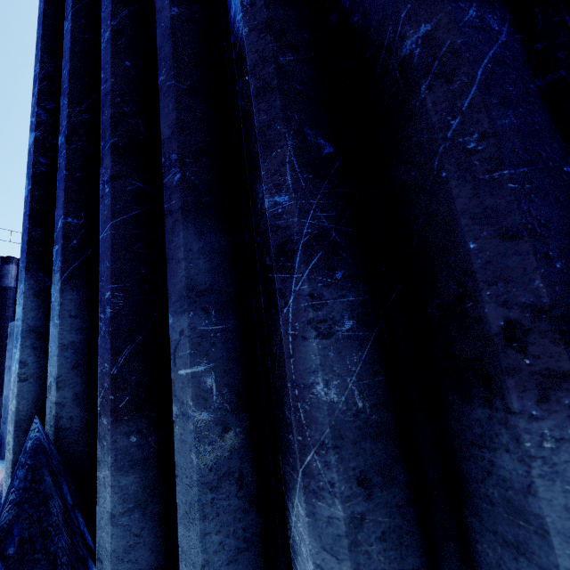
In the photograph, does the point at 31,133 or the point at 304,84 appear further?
the point at 31,133

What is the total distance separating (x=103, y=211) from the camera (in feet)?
4.78

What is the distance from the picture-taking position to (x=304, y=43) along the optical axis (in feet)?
3.43

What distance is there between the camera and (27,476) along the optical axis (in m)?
1.20

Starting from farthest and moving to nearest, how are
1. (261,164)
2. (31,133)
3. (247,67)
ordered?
(31,133) > (247,67) > (261,164)

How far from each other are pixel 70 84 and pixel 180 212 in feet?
5.39

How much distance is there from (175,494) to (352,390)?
3.08 feet

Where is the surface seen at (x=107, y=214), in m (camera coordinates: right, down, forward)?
(-0.89, -0.36, 1.44)

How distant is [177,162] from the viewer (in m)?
1.20

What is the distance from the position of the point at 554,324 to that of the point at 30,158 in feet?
9.86

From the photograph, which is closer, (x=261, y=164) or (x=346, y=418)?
(x=346, y=418)

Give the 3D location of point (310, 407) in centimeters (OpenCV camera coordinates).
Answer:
(7, 33, 77)

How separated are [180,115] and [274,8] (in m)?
0.54

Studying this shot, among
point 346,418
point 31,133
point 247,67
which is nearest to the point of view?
point 346,418

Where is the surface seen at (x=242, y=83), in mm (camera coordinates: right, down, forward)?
(-173, -825, 1165)

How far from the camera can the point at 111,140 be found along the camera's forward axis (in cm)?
151

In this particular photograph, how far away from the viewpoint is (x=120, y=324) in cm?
131

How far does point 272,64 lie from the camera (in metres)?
0.99

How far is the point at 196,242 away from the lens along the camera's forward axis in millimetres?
1128

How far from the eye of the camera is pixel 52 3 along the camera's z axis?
241 centimetres

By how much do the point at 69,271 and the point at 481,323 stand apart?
6.38 ft

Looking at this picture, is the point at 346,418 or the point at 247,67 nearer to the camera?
the point at 346,418

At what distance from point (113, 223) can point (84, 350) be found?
71 centimetres
